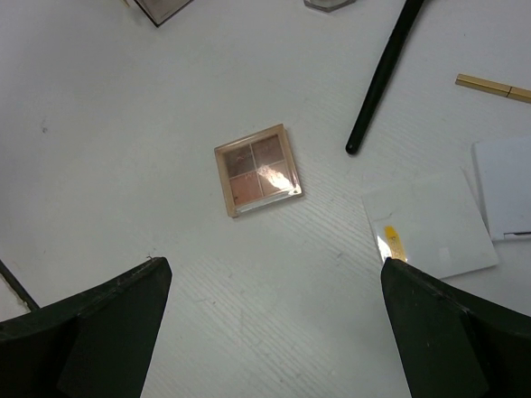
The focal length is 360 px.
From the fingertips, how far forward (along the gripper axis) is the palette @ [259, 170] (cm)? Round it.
15 cm.
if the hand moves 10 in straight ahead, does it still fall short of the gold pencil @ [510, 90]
No.
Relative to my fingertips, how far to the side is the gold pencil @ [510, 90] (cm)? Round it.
Right 18 cm.
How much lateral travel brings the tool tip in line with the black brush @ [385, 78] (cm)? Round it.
Right 9 cm.
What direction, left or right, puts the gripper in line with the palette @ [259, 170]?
Left.
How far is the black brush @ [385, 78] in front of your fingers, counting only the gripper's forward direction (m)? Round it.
0.20 m.
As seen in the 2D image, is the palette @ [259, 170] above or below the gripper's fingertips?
Above.
